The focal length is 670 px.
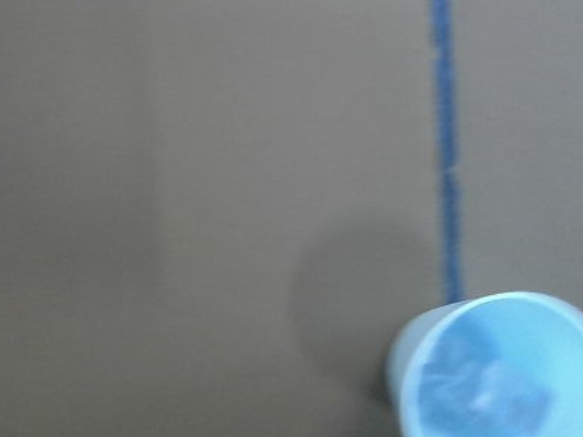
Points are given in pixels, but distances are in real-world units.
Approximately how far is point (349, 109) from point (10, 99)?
0.165 metres

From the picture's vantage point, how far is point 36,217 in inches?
12.60

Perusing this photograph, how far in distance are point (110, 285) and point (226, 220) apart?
0.063m

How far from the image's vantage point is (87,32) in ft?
1.072

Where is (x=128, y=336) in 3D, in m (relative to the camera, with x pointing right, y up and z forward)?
(-0.077, -0.056, 0.318)

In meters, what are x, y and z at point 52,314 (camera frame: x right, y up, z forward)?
(-0.112, -0.045, 0.317)

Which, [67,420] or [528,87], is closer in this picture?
[67,420]

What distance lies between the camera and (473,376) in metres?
0.314

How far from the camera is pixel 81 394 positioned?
12.42 inches

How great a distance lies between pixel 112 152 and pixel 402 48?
0.152m

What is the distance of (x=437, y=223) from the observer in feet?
1.080

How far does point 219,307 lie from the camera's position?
32.1 centimetres

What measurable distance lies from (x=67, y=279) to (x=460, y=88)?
0.698 ft

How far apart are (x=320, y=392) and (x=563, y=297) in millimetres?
127

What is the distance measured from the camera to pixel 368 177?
329 millimetres

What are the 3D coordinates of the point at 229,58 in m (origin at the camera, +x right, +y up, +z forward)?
(-0.031, 0.079, 0.329)

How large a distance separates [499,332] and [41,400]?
213mm

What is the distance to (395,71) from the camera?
33.3cm

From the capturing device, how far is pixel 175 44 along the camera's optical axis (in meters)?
0.329
